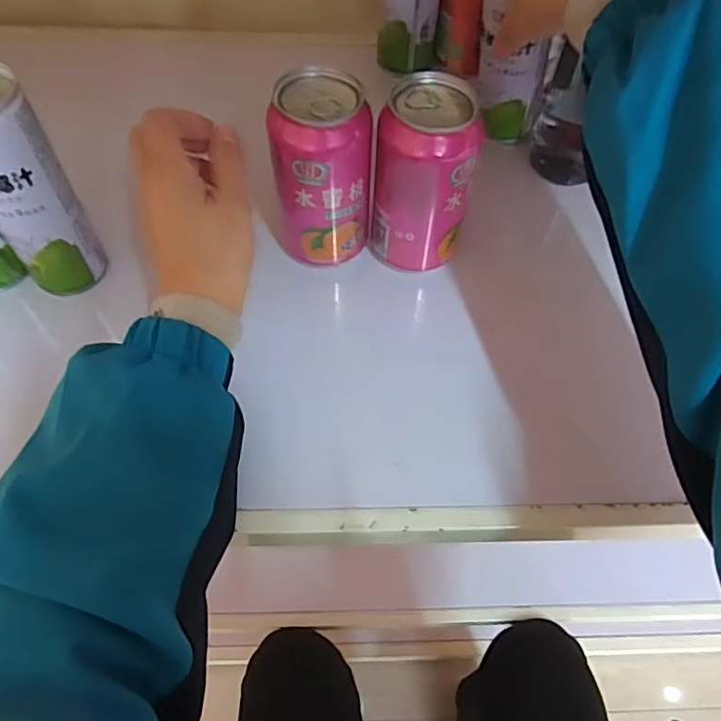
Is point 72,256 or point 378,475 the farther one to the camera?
point 72,256

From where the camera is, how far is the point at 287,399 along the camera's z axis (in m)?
0.368

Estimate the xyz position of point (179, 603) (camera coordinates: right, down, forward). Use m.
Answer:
(-0.093, 0.125, 0.284)

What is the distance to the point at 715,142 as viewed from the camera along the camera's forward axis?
0.239m

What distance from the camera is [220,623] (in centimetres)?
64.3

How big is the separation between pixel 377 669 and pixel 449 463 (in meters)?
0.763

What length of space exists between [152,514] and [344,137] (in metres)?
0.247

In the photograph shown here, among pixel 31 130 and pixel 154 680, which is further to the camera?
pixel 31 130

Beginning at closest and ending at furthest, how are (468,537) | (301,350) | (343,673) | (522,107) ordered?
(468,537)
(301,350)
(522,107)
(343,673)

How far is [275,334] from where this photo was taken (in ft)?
1.283

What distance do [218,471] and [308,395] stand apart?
0.085m

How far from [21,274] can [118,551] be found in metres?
0.253

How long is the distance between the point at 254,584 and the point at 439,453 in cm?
43.4

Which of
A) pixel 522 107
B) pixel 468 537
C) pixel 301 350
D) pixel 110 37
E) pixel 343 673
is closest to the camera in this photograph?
pixel 468 537

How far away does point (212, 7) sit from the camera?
0.626 metres

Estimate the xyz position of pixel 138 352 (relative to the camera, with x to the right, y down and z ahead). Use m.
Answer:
(-0.113, -0.002, 0.304)

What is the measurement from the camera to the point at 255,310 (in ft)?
1.306

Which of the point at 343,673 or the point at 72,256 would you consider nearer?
the point at 72,256

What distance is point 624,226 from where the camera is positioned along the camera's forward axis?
28.1 centimetres

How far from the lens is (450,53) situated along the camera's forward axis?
573mm

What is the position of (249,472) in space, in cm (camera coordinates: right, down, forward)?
(-6.5, 6.8, 33.9)

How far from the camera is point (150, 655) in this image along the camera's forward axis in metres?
0.263

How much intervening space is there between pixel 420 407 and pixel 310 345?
3.28 inches
